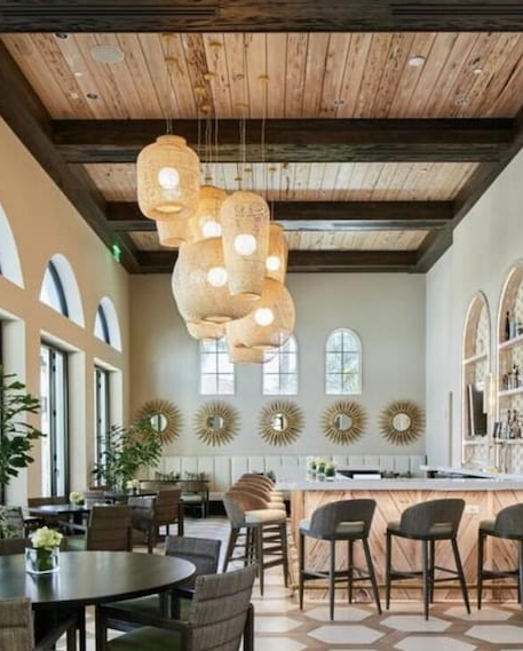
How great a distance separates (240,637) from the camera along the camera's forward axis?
3.17m

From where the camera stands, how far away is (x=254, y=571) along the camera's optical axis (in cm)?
315

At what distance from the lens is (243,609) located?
312 cm

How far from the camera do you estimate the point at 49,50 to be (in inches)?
235

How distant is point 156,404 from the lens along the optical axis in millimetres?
13000

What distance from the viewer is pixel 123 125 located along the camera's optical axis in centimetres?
741

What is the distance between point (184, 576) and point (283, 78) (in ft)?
15.3

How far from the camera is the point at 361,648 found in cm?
429

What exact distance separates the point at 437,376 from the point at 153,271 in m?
5.26

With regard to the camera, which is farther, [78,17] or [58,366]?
[58,366]

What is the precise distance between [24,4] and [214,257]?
2037 mm

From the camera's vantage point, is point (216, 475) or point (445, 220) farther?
point (216, 475)

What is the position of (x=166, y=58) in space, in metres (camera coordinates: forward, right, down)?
(6.07, -0.77, -2.15)

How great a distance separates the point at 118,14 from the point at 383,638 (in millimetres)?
4387

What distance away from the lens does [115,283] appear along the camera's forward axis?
38.9ft

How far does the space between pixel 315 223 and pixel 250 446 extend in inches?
180

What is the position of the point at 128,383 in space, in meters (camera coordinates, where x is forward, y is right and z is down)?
(12.90, -2.33, 1.03)

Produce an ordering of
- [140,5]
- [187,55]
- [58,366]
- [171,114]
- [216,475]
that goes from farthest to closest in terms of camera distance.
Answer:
[216,475] > [58,366] > [171,114] > [187,55] > [140,5]

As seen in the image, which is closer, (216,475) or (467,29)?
(467,29)

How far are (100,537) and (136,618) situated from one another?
10.2ft

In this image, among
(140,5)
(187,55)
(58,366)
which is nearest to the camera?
(140,5)

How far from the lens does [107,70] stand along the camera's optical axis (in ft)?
20.6

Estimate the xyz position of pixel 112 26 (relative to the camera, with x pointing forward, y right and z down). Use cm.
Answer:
(508, -100, -201)
